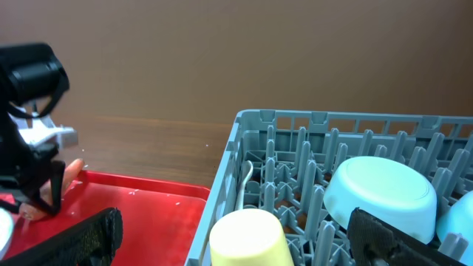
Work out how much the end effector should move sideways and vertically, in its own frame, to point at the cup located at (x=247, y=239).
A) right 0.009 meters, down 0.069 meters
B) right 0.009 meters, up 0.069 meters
A
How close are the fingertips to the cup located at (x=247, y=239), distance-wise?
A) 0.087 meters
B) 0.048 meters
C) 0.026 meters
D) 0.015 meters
A
